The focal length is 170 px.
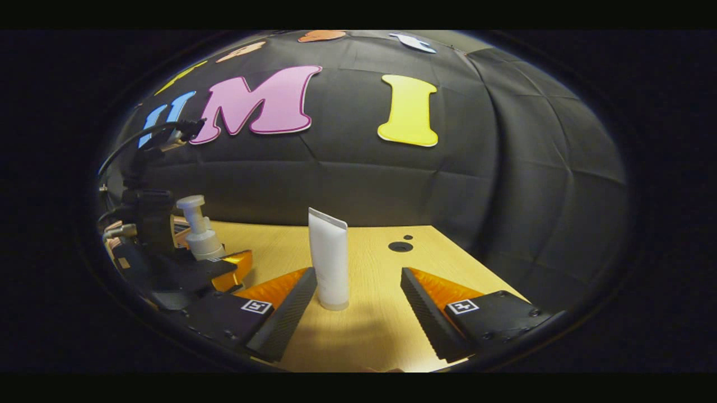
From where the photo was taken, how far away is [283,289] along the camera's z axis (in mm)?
99

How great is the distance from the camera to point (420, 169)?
17.50 inches

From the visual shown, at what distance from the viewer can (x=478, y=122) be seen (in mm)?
368

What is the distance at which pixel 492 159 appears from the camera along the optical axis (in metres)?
0.435

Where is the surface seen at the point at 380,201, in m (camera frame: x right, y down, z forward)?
(0.061, -0.045, 0.486)

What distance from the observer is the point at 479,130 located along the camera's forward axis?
382mm

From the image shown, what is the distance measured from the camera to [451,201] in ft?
1.666

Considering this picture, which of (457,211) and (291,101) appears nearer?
(291,101)

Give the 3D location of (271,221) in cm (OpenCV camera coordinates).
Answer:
(-27.8, 2.5, 49.1)

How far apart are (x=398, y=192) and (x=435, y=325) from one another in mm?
444

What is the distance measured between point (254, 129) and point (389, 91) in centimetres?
38.1

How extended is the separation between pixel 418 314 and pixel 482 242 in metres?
0.652

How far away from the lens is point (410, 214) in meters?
0.521

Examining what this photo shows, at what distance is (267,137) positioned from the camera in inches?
13.64

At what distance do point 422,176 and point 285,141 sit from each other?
0.394m

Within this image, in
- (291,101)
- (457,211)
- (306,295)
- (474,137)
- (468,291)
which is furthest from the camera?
(457,211)

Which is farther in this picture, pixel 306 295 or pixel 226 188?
pixel 226 188

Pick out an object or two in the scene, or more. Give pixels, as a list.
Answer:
- white tube [329, 260]
